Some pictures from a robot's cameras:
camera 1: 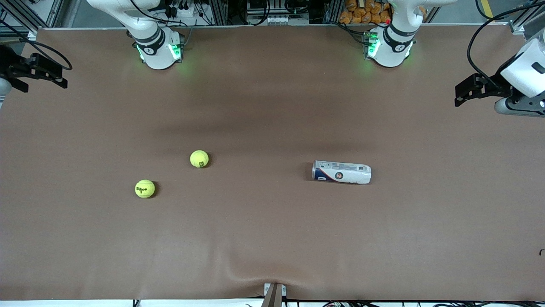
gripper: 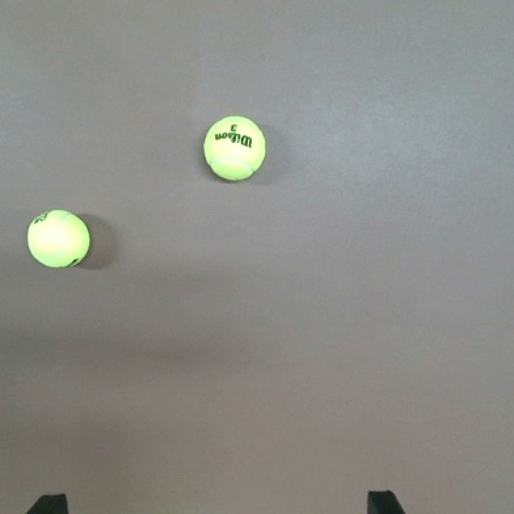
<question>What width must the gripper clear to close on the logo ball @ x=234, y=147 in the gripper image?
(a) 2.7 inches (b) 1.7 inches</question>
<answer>a</answer>
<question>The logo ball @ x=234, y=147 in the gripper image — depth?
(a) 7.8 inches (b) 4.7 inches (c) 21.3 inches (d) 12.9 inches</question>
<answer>c</answer>
